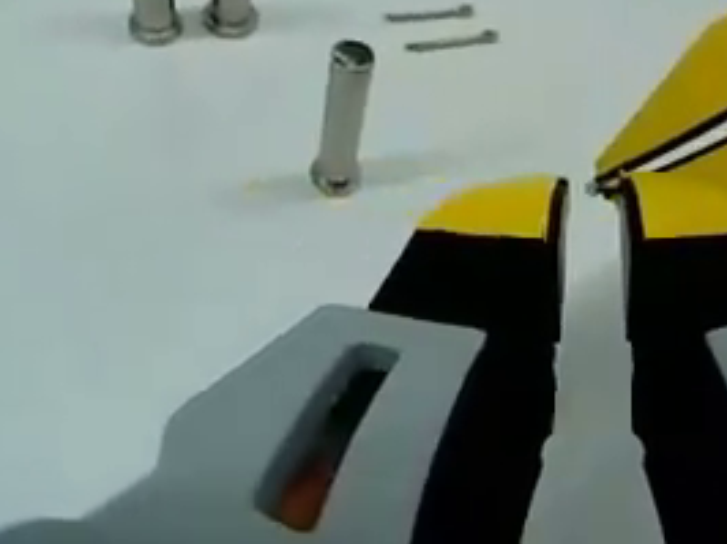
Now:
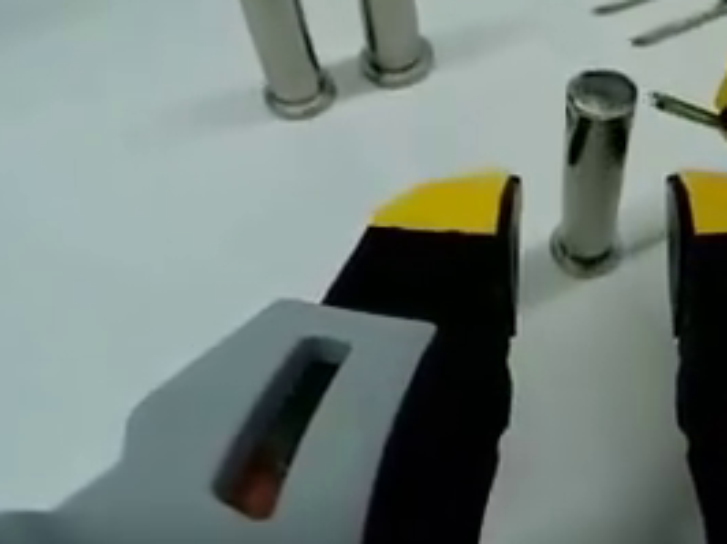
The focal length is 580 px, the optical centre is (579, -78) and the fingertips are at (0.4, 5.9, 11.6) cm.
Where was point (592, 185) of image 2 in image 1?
[338, 122]
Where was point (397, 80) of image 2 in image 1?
[228, 32]
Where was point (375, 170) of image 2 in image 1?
[207, 106]
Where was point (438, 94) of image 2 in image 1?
[259, 50]
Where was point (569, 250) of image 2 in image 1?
[323, 175]
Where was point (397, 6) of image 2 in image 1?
out of view
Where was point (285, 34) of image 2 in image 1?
out of view
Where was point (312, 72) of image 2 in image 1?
[169, 12]
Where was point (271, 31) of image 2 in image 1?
out of view
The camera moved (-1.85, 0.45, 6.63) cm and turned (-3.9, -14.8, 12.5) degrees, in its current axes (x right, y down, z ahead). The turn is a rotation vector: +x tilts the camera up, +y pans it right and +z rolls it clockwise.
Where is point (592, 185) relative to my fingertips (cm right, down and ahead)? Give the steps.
In image 1: (338, 122)
Lens distortion: too large to triangulate
Depth by eye ≈ 11.4 cm
Right of the camera ≈ 0.3 cm
Down from the camera ≈ 5.6 cm
Offset = (right, down, depth) - fingertips = (0.3, 5.6, 11.4) - (0.4, 5.9, 11.6) = (-0.1, -0.3, -0.2) cm
Would closing now pinch that exact spot? yes
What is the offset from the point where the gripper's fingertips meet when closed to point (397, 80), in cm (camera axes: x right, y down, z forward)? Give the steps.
In image 1: (228, 32)
Lens distortion: too large to triangulate
Depth by eye ≈ 18.6 cm
Right of the camera ≈ -6.2 cm
Down from the camera ≈ 5.4 cm
Offset = (right, down, depth) - fingertips = (-6.2, 5.4, 18.6) - (0.4, 5.9, 11.6) = (-6.6, -0.5, 7.0) cm
Would closing now pinch that exact spot? no
